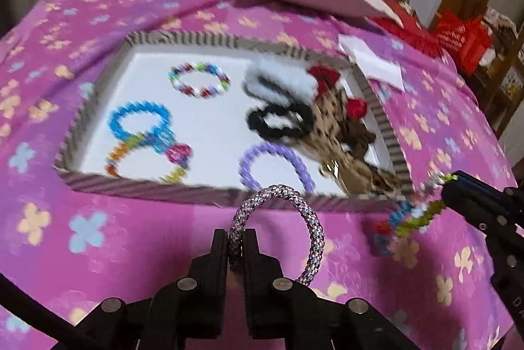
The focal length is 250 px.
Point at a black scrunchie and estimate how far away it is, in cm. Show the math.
Pixel: (256, 122)
Endpoints: (247, 123), (313, 120)
Span in pixels = sqrt((313 - 247)^2 + (123 - 120)^2) = 66 px
True span: about 6.8 cm
Depth = focal length * true span / span in pixels = 250 * 6.8 / 66 = 25.8 cm
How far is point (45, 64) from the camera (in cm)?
28.8
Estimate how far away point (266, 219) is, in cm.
20.6
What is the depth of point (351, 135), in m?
0.24
